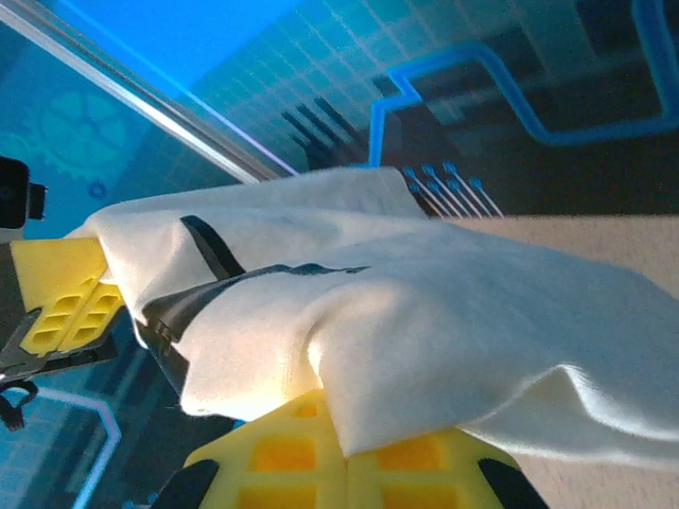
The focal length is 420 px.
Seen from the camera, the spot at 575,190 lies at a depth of 48 cm.
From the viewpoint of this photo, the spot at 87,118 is 66 cm away.
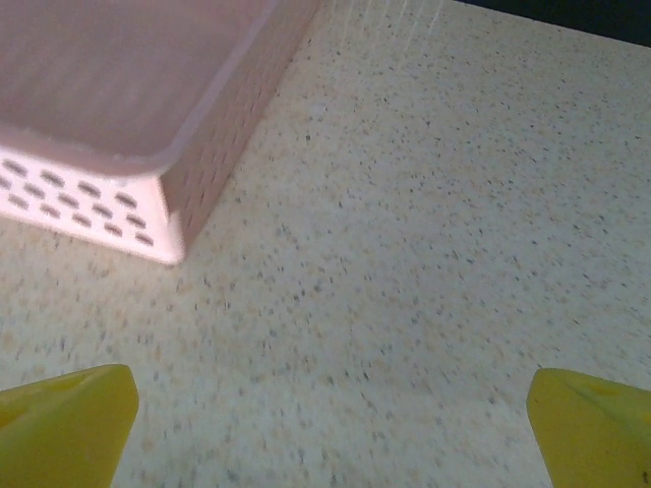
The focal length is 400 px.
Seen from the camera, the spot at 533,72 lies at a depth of 36 cm.
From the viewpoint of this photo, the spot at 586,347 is 22 cm away.
